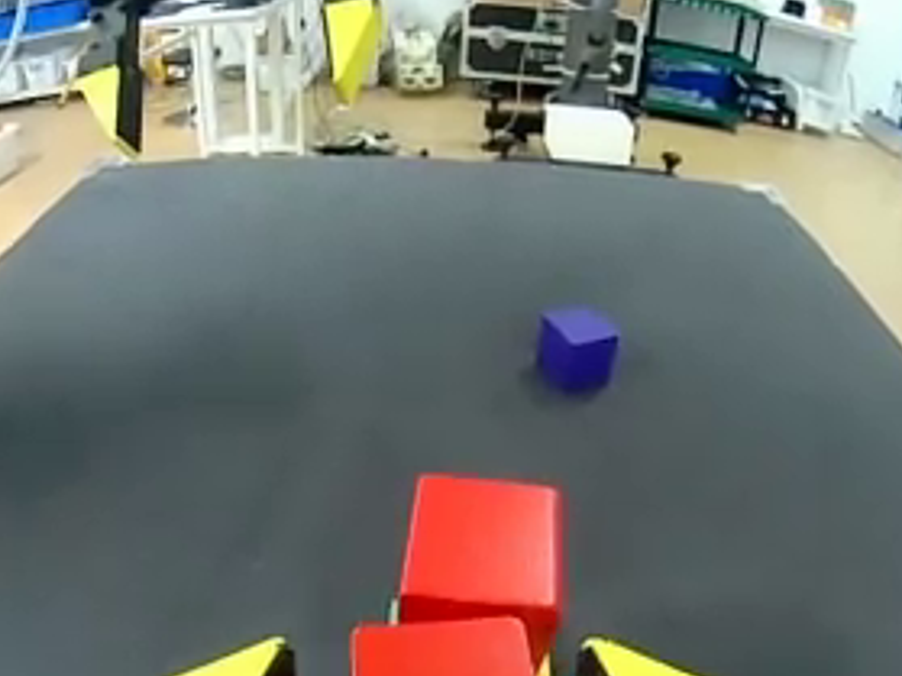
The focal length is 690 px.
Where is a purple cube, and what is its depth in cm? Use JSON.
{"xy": [577, 344], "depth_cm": 33.9}
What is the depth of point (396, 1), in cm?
351.4
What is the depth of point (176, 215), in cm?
49.9
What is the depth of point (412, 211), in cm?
50.9
